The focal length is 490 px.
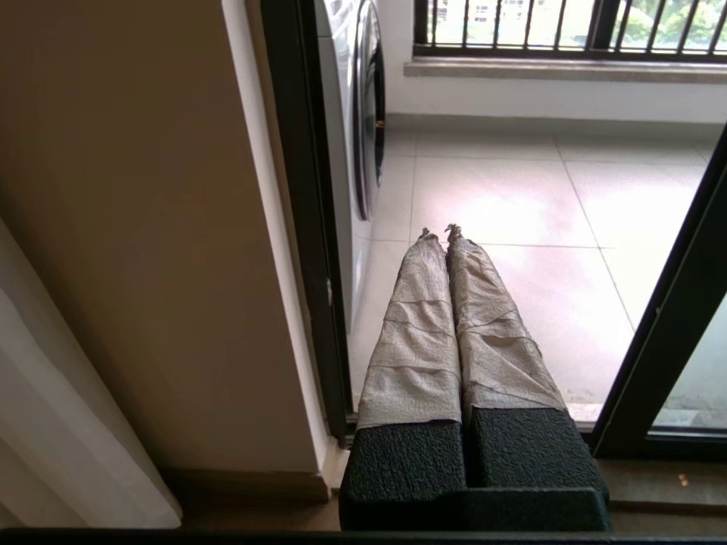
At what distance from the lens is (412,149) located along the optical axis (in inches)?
78.46

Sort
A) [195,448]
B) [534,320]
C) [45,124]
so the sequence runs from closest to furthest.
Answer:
1. [45,124]
2. [195,448]
3. [534,320]

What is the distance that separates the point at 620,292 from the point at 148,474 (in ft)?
4.01

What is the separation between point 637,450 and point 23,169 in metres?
1.06

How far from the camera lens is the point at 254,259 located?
1.608ft

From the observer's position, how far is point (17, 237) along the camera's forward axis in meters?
0.47

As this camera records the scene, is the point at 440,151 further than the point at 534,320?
Yes

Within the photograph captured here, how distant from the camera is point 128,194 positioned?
442 millimetres

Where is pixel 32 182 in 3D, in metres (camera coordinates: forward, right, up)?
(0.434, -0.279, 0.076)

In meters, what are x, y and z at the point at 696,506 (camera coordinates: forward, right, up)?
(0.854, 0.622, -0.438)

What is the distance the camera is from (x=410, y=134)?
2075mm

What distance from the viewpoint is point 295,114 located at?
47.2cm

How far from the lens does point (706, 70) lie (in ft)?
6.04

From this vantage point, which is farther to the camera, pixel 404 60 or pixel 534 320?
pixel 404 60

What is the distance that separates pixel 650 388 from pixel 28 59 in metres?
0.91

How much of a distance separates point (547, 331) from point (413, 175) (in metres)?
0.85

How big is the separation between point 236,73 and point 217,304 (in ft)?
0.81

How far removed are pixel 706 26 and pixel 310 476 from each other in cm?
231.7

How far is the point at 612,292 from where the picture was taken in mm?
1330

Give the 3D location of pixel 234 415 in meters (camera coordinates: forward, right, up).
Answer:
(0.671, -0.172, -0.194)

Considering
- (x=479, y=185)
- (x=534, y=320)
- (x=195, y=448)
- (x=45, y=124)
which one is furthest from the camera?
(x=479, y=185)

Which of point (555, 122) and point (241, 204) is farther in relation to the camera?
point (555, 122)

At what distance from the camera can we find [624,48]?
2.04 meters
